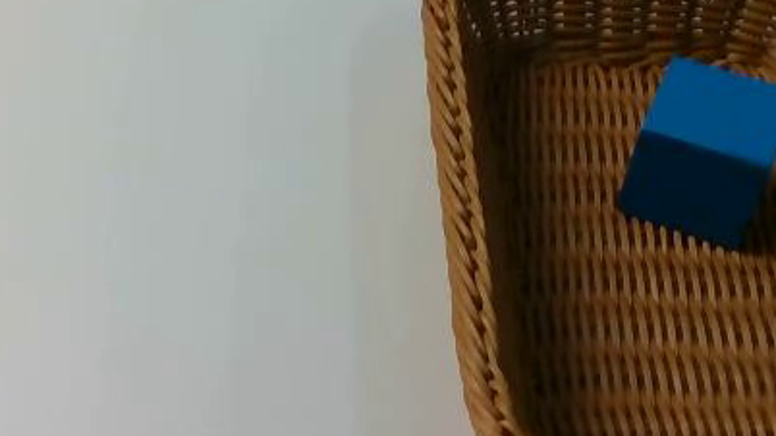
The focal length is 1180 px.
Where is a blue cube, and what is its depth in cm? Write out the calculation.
Location: (715, 122)
Opposite edges: (680, 227), (732, 72)
Apparent size = √((732 - 680)² + (227 - 72)²) = 163 px
Actual size ≈ 6.7 cm
Depth = focal length · actual size / apparent size = 1180 · 6.7 / 163 = 48.5 cm
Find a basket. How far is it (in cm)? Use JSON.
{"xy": [665, 382], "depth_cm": 45.8}
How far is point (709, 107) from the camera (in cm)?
48.0
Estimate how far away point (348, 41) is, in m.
0.608
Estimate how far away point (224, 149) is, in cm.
55.7
